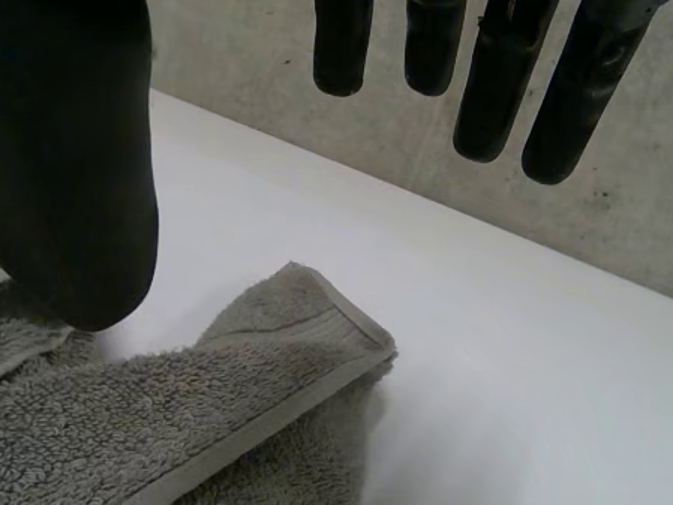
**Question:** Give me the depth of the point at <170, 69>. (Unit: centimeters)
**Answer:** 86.8 cm

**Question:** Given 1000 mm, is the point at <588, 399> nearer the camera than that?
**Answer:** Yes

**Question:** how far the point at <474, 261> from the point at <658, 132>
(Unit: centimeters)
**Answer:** 22.6 cm

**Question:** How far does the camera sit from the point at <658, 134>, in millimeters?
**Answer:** 594 mm

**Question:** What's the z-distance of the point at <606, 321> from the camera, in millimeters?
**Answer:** 547 mm

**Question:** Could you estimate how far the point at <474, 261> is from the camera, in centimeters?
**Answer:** 59.3 cm

